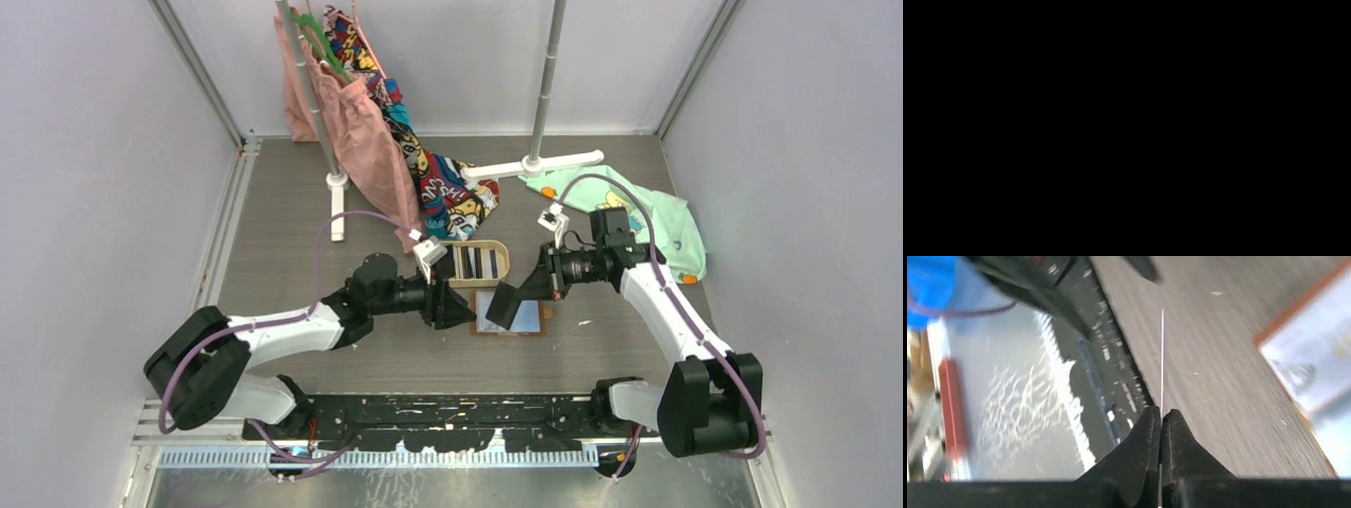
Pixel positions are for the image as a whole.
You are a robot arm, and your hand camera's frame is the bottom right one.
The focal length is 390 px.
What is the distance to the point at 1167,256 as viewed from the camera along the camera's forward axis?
0.37m

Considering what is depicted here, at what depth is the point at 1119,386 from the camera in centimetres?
42.2

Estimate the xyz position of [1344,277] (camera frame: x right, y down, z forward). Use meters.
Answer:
(0.137, -0.066, 0.233)

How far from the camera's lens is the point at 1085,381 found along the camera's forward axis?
0.46m

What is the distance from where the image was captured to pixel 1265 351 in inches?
10.71

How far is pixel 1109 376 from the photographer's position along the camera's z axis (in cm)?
43.6

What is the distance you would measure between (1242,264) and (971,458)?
61.2 cm

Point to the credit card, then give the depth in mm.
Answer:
(1160,360), 374 mm

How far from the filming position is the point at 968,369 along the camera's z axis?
0.77 metres

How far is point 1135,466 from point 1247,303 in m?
0.24

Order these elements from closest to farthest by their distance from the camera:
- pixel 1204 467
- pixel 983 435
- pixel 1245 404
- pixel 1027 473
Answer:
pixel 1204 467 → pixel 1245 404 → pixel 1027 473 → pixel 983 435

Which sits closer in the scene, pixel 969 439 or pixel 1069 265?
pixel 1069 265

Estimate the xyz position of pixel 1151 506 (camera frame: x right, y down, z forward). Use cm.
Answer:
(0.4, 2.0, 6.2)

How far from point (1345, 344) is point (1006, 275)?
0.20 meters

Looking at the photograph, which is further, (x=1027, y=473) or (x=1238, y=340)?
(x=1027, y=473)

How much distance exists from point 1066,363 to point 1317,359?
0.33 m

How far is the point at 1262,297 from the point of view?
290 millimetres

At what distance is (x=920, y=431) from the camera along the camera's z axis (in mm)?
940
